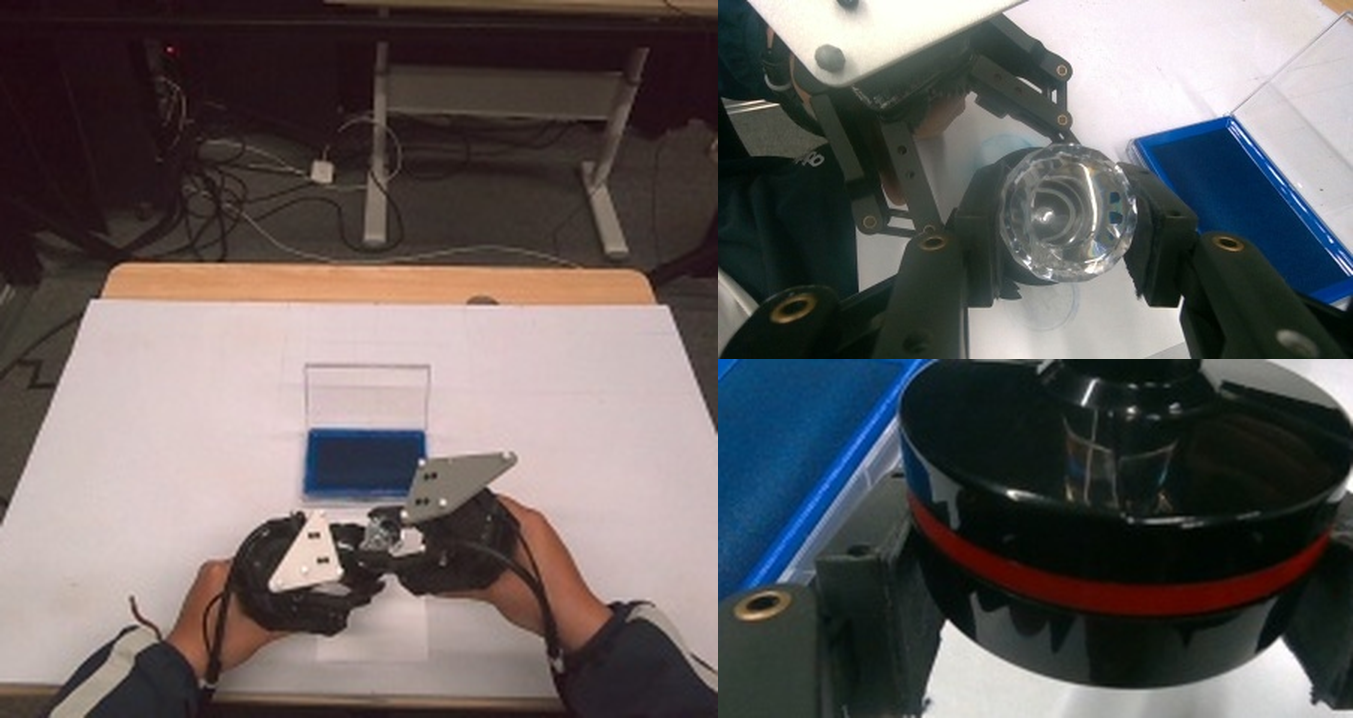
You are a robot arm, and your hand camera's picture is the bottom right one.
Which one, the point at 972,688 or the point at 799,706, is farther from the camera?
the point at 972,688

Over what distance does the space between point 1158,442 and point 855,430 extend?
0.466ft

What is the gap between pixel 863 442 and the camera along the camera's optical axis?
6.72 inches

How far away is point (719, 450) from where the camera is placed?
18.1cm

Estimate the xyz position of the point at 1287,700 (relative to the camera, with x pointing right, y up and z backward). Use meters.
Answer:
(0.056, -0.036, -0.122)

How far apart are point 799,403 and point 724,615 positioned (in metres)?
0.153

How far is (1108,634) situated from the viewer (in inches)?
1.96

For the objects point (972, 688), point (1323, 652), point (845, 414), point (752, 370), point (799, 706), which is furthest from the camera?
point (752, 370)

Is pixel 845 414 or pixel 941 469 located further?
pixel 845 414

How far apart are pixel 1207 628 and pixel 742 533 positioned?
0.486ft

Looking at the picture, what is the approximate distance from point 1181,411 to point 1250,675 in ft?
0.300

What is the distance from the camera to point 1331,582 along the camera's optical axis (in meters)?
0.063

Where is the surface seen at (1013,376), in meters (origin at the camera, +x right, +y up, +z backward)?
(-0.002, 0.018, -0.061)

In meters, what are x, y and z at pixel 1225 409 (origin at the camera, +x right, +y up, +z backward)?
(0.019, 0.013, -0.056)

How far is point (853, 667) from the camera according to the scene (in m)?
0.061

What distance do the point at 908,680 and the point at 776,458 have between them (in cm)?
13.4

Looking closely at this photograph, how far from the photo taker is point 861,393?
0.600 feet

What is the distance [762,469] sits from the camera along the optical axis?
173 millimetres

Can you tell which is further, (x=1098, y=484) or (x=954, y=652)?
(x=954, y=652)

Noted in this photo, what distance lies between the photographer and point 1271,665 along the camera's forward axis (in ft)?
0.414

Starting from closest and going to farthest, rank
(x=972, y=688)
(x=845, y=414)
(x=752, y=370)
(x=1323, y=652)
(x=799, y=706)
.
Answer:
1. (x=799, y=706)
2. (x=1323, y=652)
3. (x=972, y=688)
4. (x=845, y=414)
5. (x=752, y=370)

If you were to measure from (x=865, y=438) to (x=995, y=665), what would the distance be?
0.264 feet

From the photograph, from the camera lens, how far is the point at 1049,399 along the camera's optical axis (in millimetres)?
57
